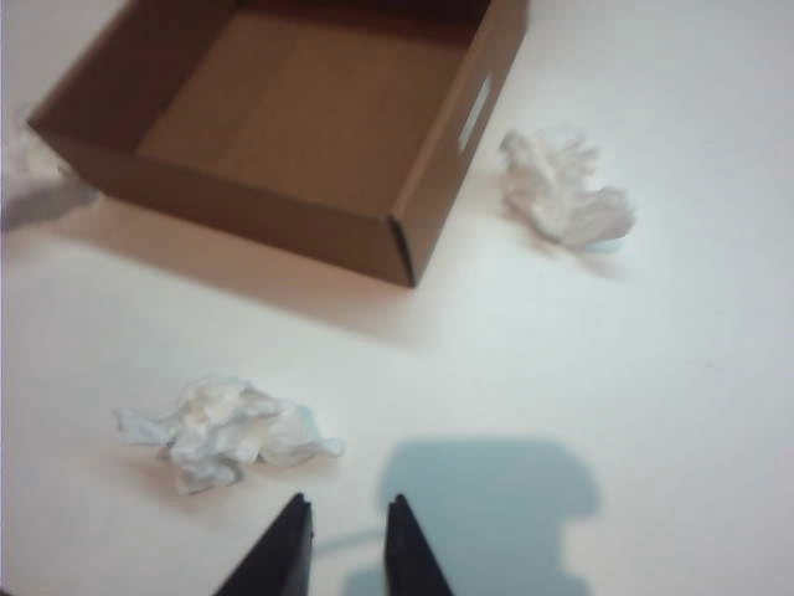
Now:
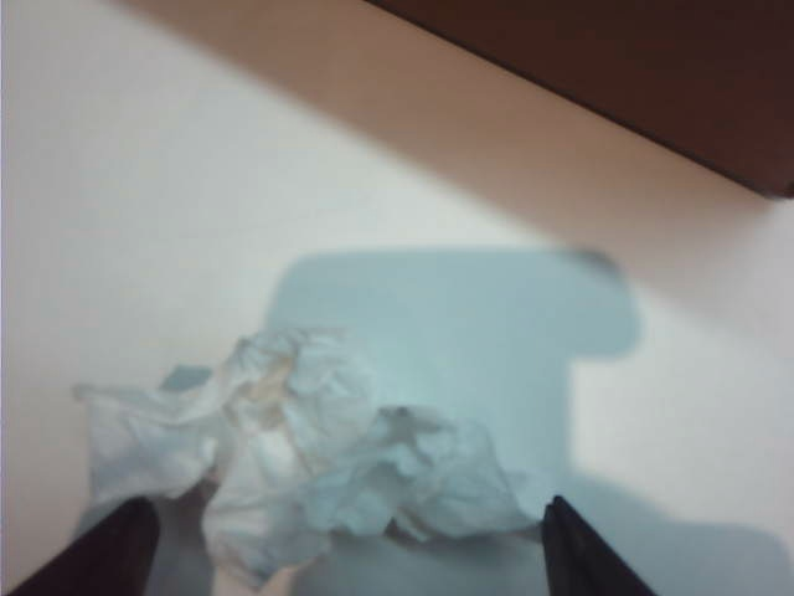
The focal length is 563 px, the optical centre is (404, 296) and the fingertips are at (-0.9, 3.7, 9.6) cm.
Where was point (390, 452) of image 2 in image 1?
[245, 410]
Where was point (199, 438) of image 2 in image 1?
[168, 428]
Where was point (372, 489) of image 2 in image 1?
[248, 440]
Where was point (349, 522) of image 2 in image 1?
[237, 453]
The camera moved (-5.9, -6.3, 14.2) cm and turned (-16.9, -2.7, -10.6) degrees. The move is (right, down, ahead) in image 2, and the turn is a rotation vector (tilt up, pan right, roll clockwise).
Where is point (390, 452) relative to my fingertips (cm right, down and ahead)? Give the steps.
Same point in image 1: (245, 410)
Lens distortion: small
Corrected for the turn = (245, 410) rotated by (16.9, 2.7, 10.6) degrees = (272, 215)
Shift in y = 215 − 452 = -237 px
Pixels from centre = 215 − 296 = -81 px
Depth = (focal length × move down − pixels from centre × move ahead) ÷ shift = (563 × (-6.3) − (-81) × 14.2) ÷ (-237) = (-3546.9 − (-1150.2)) ÷ (-237) = -2396.7 ÷ (-237) = 10.1 cm
Right of the camera = (x − centre x) × depth ÷ focal length = (390 − 404) × 10.1 ÷ 563 = -0.3 cm
Down from the camera = (y − centre y) × depth ÷ focal length = (452 − 296) × 10.1 ÷ 563 = 2.8 cm
From the fingertips = (right, down, depth) − fingertips = (-0.3, 2.8, 10.1) − (-0.9, 3.7, 9.6) = (0.6, -0.9, 0.5) cm
If I closed now, would that point be between the fingertips? maybe
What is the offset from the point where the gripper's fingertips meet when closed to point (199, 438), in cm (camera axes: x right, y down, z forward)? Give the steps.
Same point in image 1: (168, 428)
Lens distortion: small
Corrected for the turn = (168, 428) rotated by (16.9, 2.7, 10.6) degrees = (197, 218)
Shift in y = 218 − 438 = -220 px
Pixels from centre = 218 − 296 = -78 px
Depth = (focal length × move down − pixels from centre × move ahead) ÷ shift = (563 × (-6.3) − (-78) × 14.2) ÷ (-220) = (-3546.9 − (-1107.6)) ÷ (-220) = -2439.3 ÷ (-220) = 11.1 cm
Right of the camera = (x − centre x) × depth ÷ focal length = (199 − 404) × 11.1 ÷ 563 = -4.0 cm
Down from the camera = (y − centre y) × depth ÷ focal length = (438 − 296) × 11.1 ÷ 563 = 2.8 cm
From the fingertips = (right, down, depth) − fingertips = (-4.0, 2.8, 11.1) − (-0.9, 3.7, 9.6) = (-3.1, -0.9, 1.5) cm
If I closed now, would that point be between the fingertips? no
